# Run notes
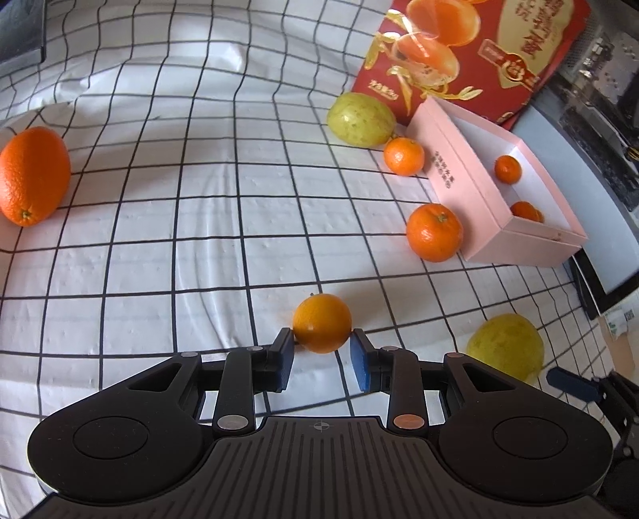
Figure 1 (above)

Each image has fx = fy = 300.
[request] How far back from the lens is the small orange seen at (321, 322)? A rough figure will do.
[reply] about 14 cm
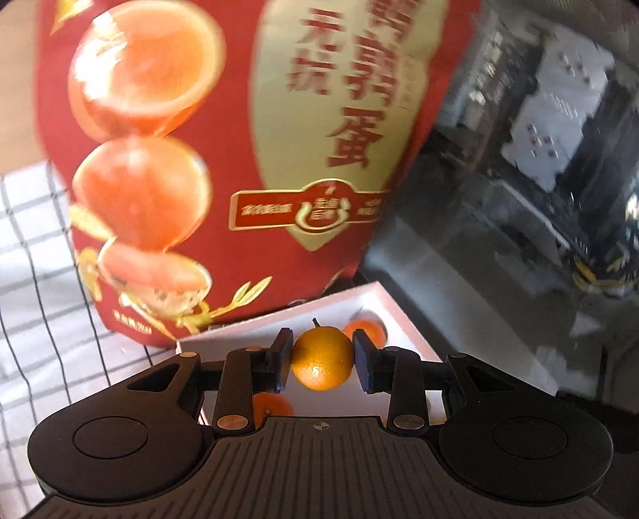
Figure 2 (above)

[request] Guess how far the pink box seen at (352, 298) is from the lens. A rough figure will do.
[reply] about 28 cm
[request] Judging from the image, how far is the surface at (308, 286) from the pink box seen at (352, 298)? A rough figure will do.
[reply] about 6 cm
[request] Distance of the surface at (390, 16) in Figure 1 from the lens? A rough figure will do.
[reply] about 26 cm
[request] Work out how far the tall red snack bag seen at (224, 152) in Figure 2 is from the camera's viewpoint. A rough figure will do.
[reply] about 14 cm
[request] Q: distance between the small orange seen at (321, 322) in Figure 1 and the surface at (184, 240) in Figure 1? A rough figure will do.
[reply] about 11 cm
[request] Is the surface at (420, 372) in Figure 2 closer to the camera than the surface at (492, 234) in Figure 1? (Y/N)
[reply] Y
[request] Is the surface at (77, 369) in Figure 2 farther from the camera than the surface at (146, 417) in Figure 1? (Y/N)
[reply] Y
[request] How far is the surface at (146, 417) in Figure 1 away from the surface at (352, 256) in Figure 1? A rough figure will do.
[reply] about 18 cm
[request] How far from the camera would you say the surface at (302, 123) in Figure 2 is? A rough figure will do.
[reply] about 14 cm
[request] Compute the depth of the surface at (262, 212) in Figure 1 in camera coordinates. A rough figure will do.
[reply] about 22 cm
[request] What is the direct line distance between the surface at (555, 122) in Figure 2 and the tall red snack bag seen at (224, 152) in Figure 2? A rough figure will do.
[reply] about 22 cm
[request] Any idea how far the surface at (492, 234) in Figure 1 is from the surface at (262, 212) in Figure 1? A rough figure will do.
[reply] about 19 cm
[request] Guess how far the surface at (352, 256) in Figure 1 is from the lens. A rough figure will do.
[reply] about 22 cm
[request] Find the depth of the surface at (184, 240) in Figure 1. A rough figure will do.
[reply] about 19 cm
